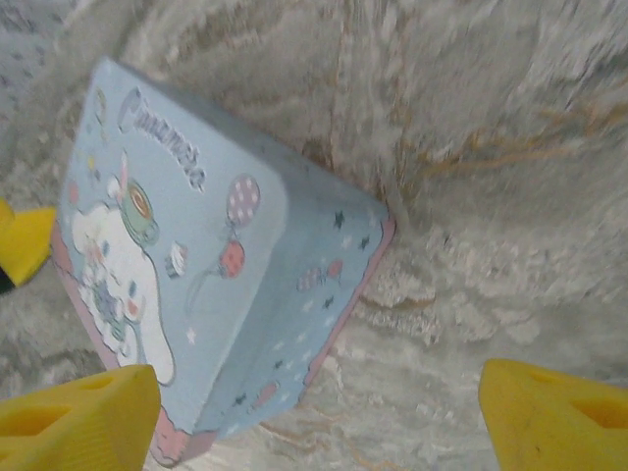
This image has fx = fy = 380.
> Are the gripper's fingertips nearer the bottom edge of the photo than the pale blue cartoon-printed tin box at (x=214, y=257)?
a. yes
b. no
a
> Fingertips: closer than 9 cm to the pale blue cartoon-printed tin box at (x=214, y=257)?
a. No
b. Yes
b
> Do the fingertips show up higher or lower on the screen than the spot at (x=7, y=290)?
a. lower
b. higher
a
